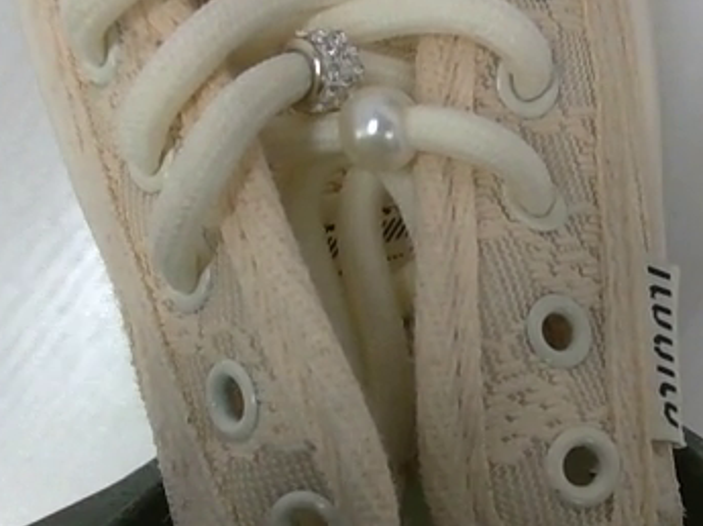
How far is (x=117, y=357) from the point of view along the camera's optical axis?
16.7cm

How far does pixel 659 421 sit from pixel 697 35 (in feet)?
0.282

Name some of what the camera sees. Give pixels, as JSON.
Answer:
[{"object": "beige lace-up sneaker", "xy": [357, 204]}]

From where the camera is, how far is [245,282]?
99mm

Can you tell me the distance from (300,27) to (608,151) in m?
0.043

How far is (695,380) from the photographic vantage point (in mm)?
154

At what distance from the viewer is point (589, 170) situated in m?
0.103

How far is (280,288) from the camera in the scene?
98 mm

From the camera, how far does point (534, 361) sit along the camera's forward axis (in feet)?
0.328

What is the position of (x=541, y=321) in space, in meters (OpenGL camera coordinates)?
(0.025, -0.008, -0.101)

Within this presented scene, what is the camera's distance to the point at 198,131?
0.097m

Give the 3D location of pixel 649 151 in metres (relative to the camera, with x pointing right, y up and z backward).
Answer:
(0.041, 0.015, -0.106)

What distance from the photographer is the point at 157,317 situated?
4.08 inches

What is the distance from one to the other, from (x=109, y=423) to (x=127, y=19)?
0.301ft

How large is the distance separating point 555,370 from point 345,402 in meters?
0.028
